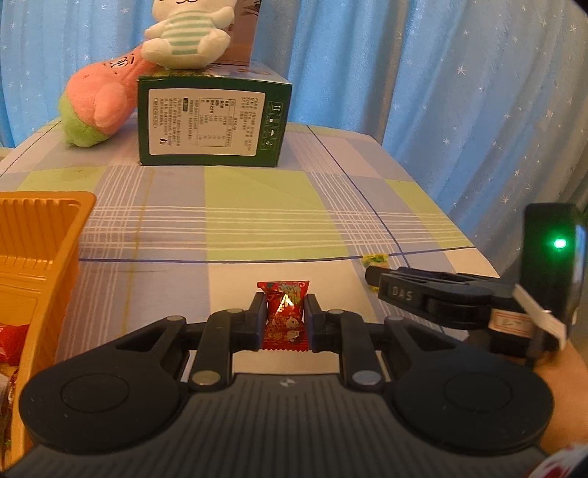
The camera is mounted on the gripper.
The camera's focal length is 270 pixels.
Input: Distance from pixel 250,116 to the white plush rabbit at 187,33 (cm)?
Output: approximately 14.8 cm
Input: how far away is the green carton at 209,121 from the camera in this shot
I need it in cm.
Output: approximately 32.9 cm
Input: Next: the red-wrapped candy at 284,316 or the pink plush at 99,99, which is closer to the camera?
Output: the red-wrapped candy
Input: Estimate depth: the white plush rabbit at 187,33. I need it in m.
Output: approximately 0.266 m
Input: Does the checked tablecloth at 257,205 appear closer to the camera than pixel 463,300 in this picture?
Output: no
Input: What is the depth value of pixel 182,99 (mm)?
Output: approximately 300 mm
